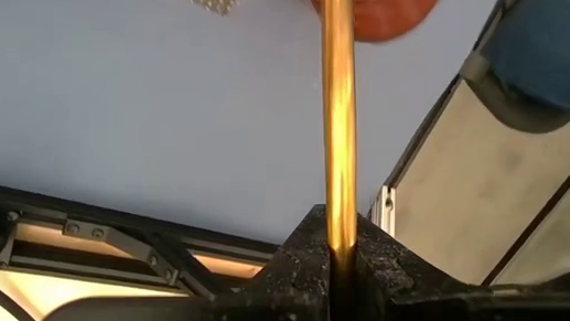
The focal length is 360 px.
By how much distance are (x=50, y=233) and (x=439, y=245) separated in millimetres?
1769

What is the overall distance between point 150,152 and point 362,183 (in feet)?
0.725

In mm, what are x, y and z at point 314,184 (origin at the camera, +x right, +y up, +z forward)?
(32, -26, 382)

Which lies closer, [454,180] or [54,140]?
[54,140]

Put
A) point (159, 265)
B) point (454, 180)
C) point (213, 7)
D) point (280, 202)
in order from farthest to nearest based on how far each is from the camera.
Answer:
point (454, 180), point (280, 202), point (159, 265), point (213, 7)

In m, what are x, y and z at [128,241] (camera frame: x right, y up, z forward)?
(-0.142, -0.073, 0.333)

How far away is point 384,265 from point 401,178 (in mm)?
361

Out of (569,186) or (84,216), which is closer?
(84,216)

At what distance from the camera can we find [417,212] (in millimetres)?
1613

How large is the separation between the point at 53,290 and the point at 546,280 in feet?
8.599

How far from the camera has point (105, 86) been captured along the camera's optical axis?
11.52 inches

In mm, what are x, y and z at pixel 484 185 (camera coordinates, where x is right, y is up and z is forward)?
(942, -120, 1631)

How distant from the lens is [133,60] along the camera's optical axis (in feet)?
0.947

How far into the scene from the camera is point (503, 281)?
2.021 m

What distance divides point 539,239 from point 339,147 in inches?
92.93

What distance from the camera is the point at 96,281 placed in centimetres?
35.3

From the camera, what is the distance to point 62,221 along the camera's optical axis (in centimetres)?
32.0

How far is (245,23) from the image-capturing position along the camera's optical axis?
294mm

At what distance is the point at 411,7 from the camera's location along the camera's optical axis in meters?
0.206

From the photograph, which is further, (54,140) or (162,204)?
(162,204)

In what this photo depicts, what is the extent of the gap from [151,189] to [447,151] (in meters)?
1.406

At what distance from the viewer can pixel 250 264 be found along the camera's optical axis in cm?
38.8

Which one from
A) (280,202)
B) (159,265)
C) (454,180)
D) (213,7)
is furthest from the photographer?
(454,180)
